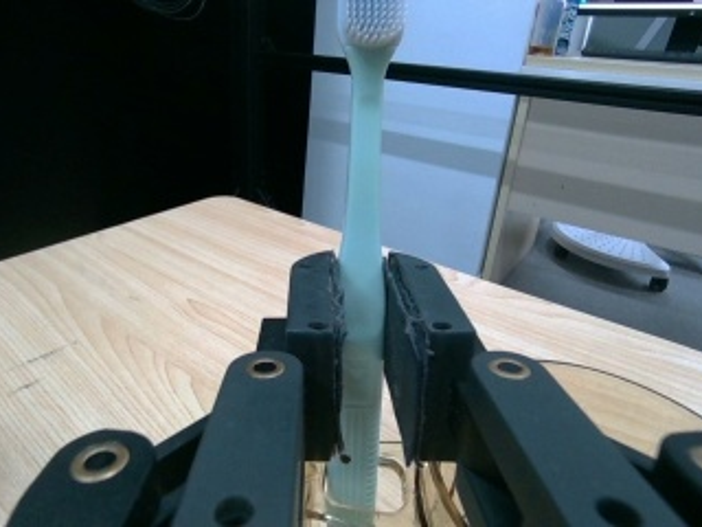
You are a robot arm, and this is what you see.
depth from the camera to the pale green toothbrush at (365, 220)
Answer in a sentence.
Relative to the camera, the pale green toothbrush at (365, 220) sits at a depth of 100 mm.

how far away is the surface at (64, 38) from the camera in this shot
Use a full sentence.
The distance between the camera and the surface at (64, 38) comes out to 1047 mm.

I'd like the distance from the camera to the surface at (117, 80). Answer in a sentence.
Relative to the camera, the surface at (117, 80) sits at a depth of 1173 mm.

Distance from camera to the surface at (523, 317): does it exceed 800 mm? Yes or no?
no

